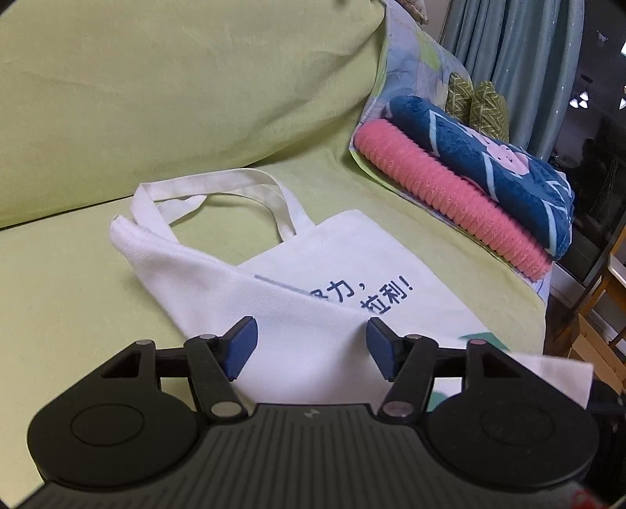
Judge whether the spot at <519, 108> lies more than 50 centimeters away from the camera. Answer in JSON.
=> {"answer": true}
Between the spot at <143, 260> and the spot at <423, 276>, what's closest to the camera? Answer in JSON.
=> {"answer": "spot at <143, 260>"}
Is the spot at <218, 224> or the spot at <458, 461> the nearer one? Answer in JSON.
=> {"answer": "spot at <458, 461>"}
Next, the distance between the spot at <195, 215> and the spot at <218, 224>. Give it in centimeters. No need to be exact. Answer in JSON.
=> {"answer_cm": 3}
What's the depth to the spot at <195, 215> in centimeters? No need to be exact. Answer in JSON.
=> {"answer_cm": 35}
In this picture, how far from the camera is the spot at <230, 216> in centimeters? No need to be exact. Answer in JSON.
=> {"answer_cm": 36}
